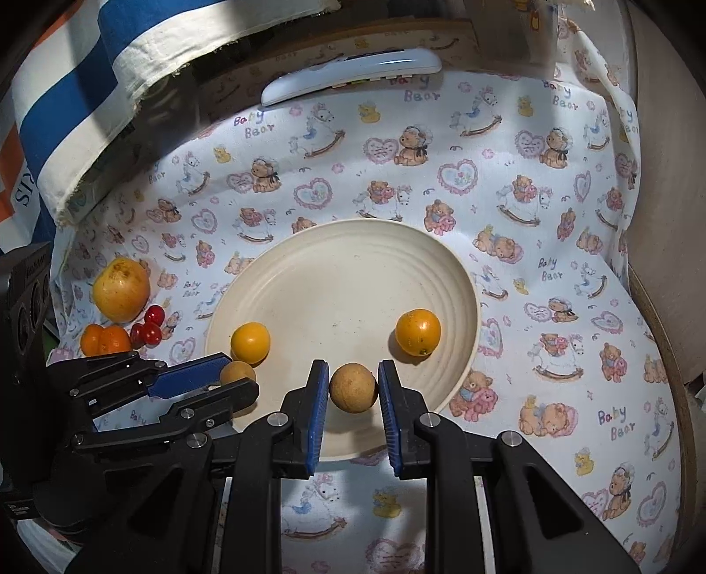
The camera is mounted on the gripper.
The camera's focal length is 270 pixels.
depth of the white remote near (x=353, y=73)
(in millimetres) Seen from the camera, the white remote near (x=353, y=73) lies at a depth of 140 mm.
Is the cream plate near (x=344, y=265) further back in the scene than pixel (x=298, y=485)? Yes
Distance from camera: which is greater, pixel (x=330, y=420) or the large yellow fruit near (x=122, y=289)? Of pixel (x=330, y=420) and the large yellow fruit near (x=122, y=289), the one sitting further away is the large yellow fruit near (x=122, y=289).
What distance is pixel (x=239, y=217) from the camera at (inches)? Pixel (x=239, y=217) has a depth from the camera of 10.0 in.
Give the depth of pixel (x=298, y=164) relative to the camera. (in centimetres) From the lens, pixel (x=298, y=164) is about 21.1 cm away.
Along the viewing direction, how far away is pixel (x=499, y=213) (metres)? Looking through the camera, pixel (x=499, y=213) is about 0.207 m away.
